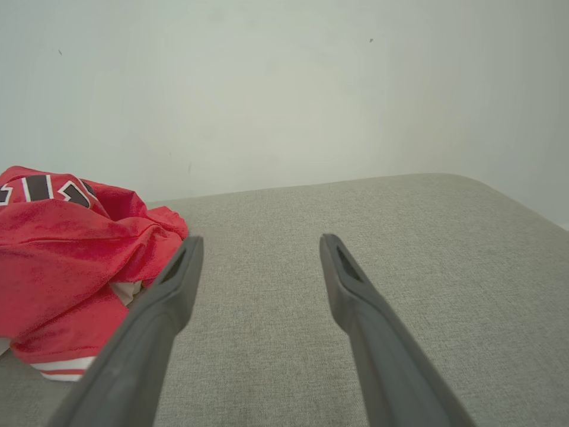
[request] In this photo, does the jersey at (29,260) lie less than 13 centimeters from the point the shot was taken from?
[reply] No.
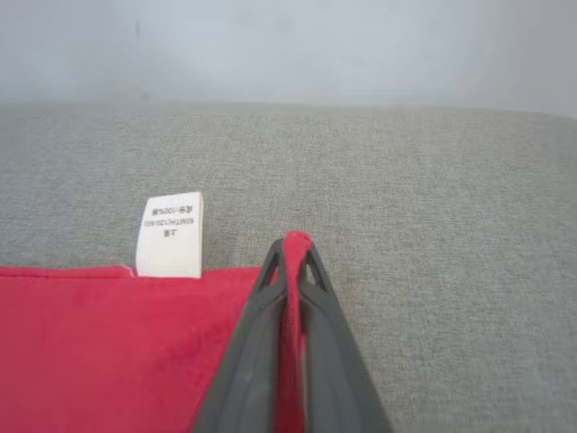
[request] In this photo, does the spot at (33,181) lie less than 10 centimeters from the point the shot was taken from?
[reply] No.
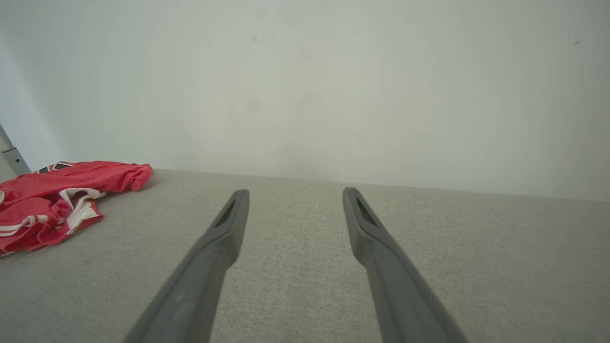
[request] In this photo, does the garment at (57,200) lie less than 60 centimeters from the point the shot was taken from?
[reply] Yes.
